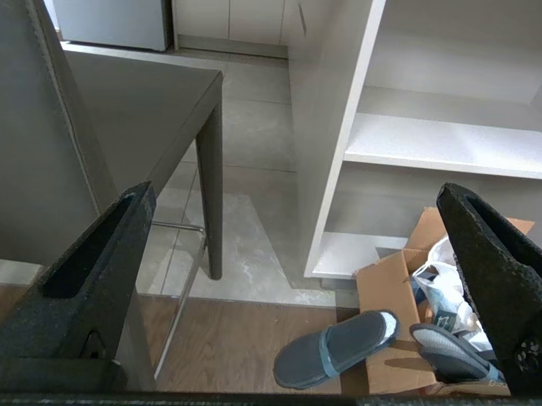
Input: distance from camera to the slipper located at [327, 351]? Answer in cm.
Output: ~70.2 centimeters
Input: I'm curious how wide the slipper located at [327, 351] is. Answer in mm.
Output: ~88 millimeters
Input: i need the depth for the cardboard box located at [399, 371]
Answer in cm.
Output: ~61.2 centimeters
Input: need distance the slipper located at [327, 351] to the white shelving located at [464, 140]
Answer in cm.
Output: ~49.5 centimeters
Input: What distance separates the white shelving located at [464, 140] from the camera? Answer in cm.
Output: ~71.5 centimeters
